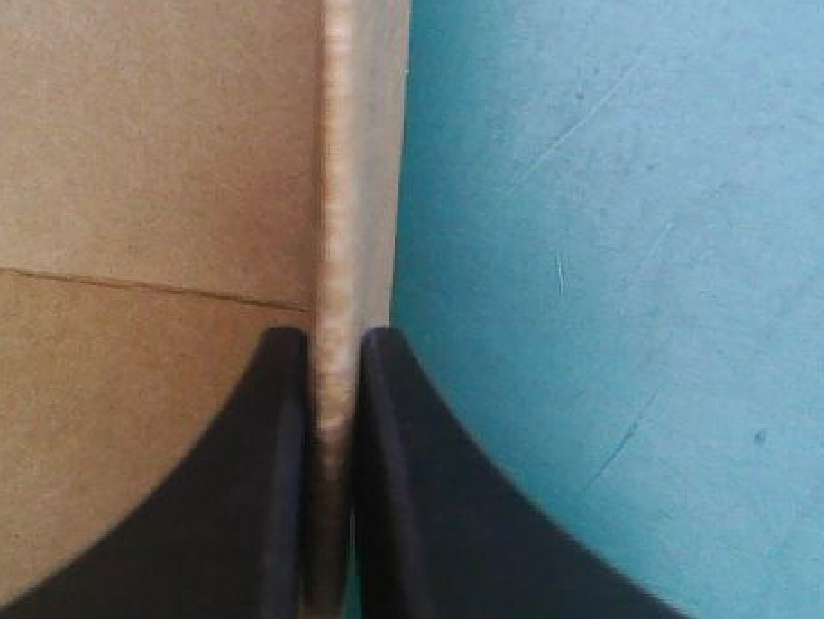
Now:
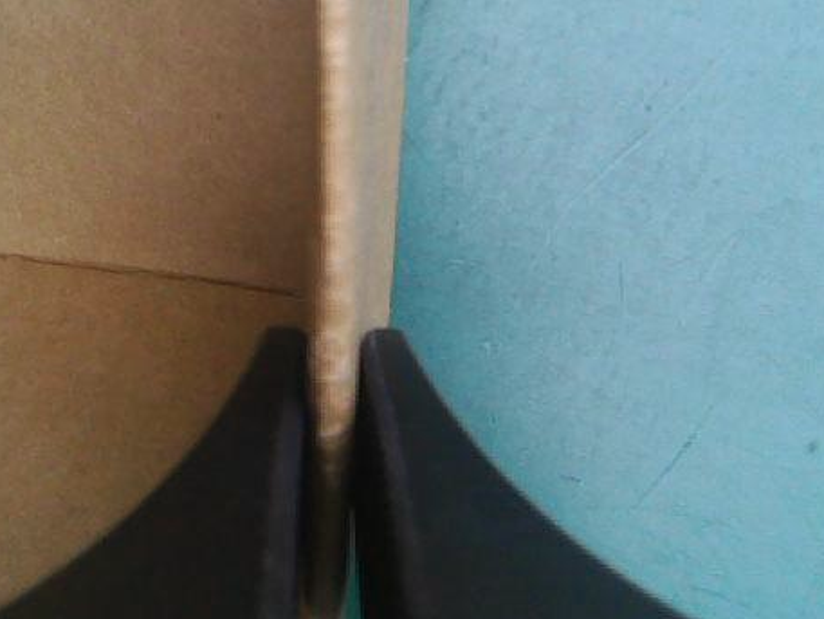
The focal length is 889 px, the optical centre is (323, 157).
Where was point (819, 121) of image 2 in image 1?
[756, 102]
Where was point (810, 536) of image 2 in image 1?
[761, 529]
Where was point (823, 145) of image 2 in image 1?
[760, 126]
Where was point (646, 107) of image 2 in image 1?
[578, 95]
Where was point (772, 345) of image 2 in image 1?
[714, 332]
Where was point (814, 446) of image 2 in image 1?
[761, 437]
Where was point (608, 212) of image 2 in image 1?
[542, 201]
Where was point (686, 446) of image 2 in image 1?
[628, 436]
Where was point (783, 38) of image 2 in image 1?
[716, 20]
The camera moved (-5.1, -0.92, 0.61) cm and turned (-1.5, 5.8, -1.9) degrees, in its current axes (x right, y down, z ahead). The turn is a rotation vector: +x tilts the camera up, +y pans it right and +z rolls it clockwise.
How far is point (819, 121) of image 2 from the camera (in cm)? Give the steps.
In image 1: (756, 102)
Lens distortion: small
Corrected for the turn = (756, 102) rotated by (1.5, -5.8, 1.9) degrees = (652, 94)
Shift in x = 652 - 819 = -167 px
Pixels from centre = 652 - 323 = 329 px
Depth = (focal length * move right - pixels from centre * move ahead) / shift = (889 * (-5.1) - 329 * 0.61) / (-167) = (-4533.9 - 200.69) / (-167) = -4734.59 / (-167) = 28.4 cm
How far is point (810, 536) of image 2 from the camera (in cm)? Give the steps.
In image 1: (761, 529)
Lens distortion: small
Corrected for the turn = (761, 529) rotated by (1.5, -5.8, 1.9) degrees = (639, 499)
Shift in x = 639 - 810 = -171 px
Pixels from centre = 639 - 323 = 316 px
Depth = (focal length * move right - pixels from centre * move ahead) / shift = (889 * (-5.1) - 316 * 0.61) / (-171) = (-4533.9 - 192.76) / (-171) = -4726.66 / (-171) = 27.6 cm
